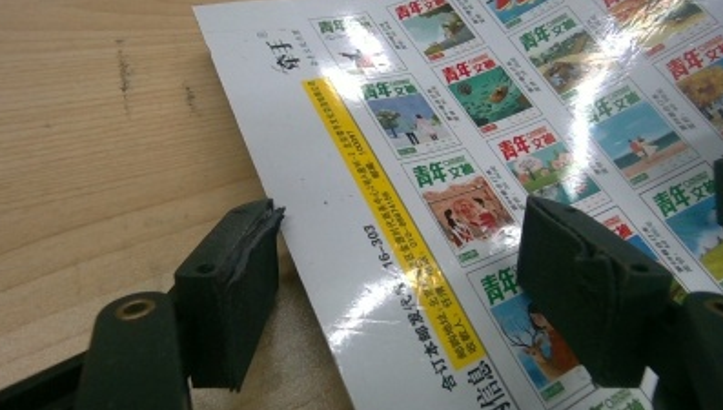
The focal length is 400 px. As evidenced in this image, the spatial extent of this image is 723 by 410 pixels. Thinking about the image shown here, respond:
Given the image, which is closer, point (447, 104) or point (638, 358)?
point (638, 358)

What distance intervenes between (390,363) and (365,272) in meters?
0.020

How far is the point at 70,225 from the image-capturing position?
0.114 meters

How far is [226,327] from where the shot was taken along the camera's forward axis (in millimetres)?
66

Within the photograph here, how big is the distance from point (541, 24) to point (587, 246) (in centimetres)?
13.1

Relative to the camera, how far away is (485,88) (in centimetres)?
13.9

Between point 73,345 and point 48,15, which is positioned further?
point 48,15

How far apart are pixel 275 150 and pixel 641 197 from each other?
0.107 meters

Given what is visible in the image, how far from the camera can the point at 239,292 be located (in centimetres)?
7.0

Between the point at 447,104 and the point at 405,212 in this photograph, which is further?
the point at 447,104

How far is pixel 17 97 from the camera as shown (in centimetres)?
13.4

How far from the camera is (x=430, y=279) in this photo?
93 mm

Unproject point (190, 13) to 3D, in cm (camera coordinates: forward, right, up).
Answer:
(17.1, -7.5, 8.4)

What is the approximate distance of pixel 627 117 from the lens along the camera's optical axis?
140 millimetres

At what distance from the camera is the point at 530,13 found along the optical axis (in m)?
0.170

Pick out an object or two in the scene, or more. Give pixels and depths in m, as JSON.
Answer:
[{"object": "cover", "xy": [445, 123], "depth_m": 0.125}]

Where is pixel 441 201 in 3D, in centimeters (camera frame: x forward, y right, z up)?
(10.4, 2.1, 0.1)

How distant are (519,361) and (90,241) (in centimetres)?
11.8
